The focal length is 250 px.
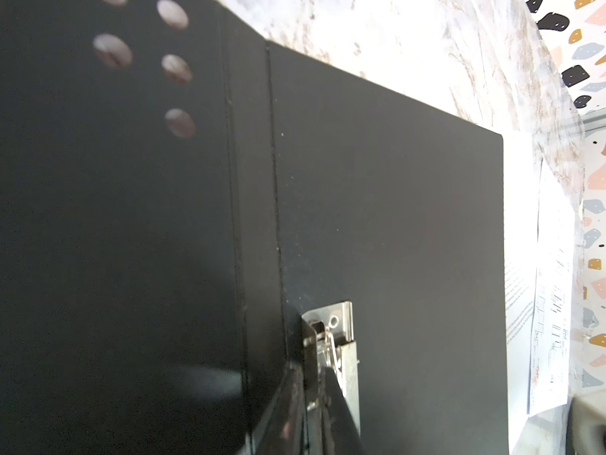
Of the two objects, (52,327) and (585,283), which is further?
(585,283)

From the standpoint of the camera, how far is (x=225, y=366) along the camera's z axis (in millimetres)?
85

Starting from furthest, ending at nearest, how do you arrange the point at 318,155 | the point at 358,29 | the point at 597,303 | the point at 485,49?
the point at 597,303
the point at 485,49
the point at 358,29
the point at 318,155

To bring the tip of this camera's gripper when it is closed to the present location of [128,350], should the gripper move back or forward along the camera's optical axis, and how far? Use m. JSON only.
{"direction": "back", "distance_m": 0.020}

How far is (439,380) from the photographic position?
0.513ft

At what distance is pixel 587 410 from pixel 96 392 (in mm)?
161

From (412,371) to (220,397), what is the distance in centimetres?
11.1

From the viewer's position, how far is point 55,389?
0.063 metres

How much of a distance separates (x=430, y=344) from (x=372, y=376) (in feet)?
0.178

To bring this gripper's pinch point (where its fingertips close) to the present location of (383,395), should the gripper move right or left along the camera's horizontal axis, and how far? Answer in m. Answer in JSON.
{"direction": "right", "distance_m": 0.038}

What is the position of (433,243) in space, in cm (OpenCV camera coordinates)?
(8.3, 1.0, 15.8)

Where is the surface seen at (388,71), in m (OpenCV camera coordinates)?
(0.049, -0.083, 0.146)

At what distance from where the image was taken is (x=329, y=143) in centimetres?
11.5

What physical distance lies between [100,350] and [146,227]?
0.106 ft

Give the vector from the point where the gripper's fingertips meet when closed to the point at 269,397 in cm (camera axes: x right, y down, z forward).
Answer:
(-1.6, 0.4, 0.2)

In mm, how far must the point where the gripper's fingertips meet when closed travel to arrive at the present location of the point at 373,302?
50

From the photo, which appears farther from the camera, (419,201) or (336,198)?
(419,201)

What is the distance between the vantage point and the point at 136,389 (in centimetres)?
7.2

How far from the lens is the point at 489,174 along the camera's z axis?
212 mm

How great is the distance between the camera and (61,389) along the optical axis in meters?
0.064

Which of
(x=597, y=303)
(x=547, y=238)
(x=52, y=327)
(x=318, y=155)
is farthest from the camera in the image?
(x=597, y=303)

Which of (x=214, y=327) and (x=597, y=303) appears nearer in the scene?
(x=214, y=327)

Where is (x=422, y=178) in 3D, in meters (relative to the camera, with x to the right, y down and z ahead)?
(0.073, -0.028, 0.153)

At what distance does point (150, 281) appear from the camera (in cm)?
7.5

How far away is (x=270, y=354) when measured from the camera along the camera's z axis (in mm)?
94

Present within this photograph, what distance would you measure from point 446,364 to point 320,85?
6.93 inches

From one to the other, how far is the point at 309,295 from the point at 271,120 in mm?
67
